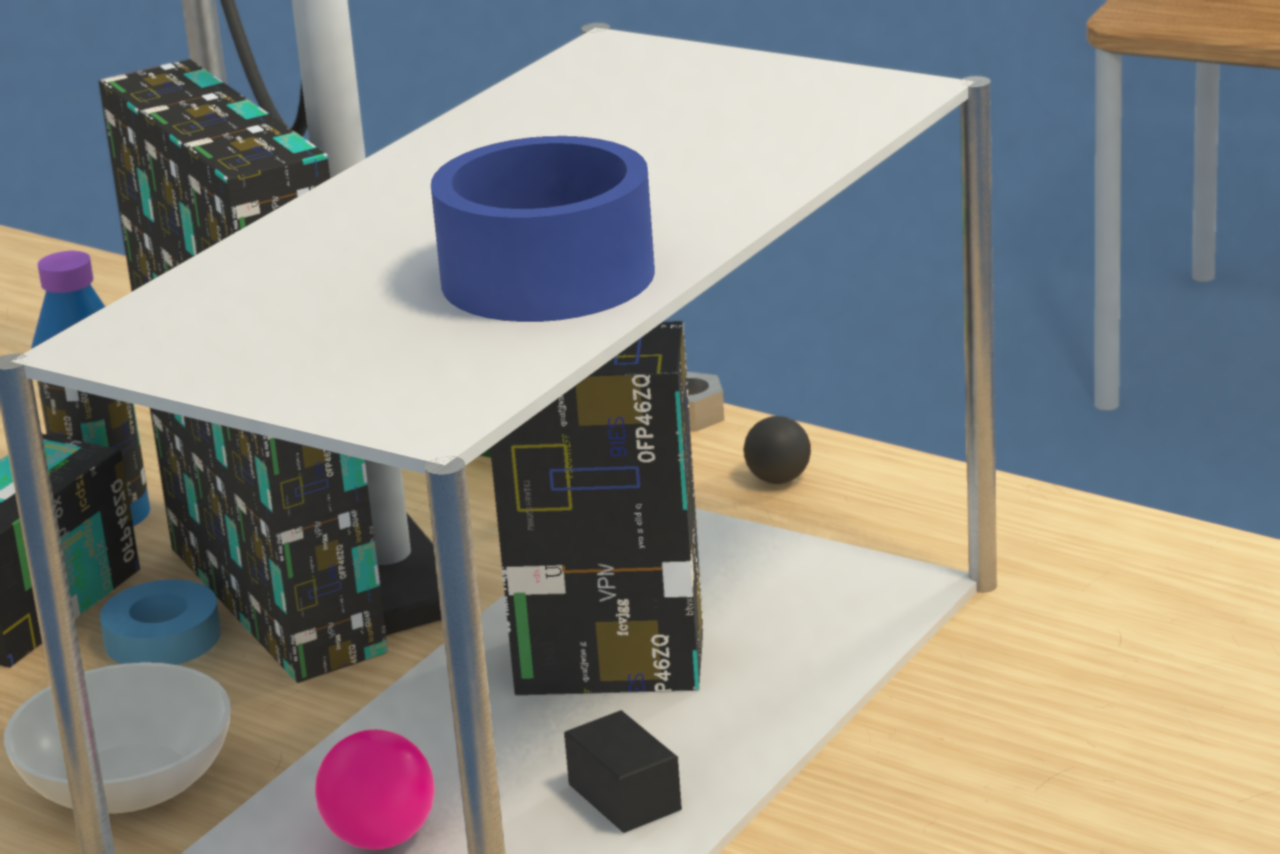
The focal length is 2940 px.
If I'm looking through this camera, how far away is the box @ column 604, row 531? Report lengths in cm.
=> 147
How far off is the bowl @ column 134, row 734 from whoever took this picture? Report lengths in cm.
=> 151
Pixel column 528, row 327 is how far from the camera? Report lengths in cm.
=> 124
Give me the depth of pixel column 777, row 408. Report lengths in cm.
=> 342
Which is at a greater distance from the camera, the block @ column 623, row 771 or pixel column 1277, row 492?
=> pixel column 1277, row 492
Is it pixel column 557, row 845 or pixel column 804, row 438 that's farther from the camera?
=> pixel column 804, row 438
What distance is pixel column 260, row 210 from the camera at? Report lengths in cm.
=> 144
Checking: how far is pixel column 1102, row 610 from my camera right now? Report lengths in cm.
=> 157
